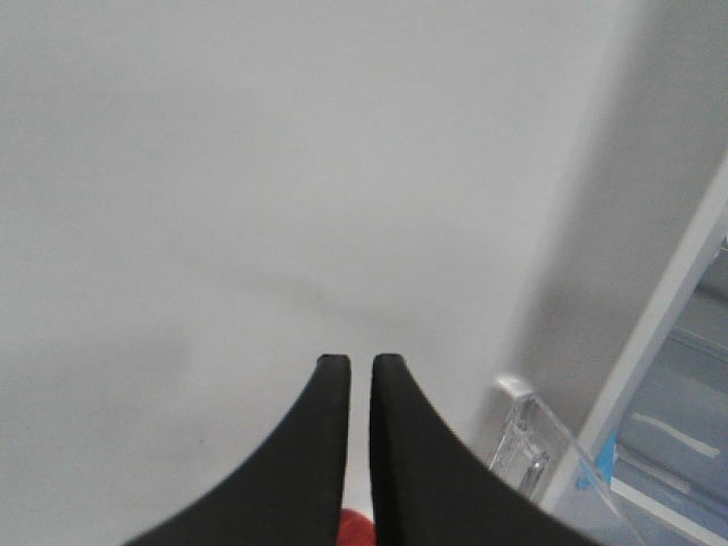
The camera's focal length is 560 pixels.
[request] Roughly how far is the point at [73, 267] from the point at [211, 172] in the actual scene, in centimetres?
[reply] Just about 5.1 centimetres.
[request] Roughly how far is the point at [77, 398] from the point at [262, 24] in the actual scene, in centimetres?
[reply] Just about 13.3 centimetres.
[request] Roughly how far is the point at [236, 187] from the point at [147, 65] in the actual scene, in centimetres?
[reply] Just about 4.4 centimetres.
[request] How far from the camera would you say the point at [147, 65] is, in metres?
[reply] 0.164 metres or so.
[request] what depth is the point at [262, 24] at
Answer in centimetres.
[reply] Depth: 17.2 centimetres.
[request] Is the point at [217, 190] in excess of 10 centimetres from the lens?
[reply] yes
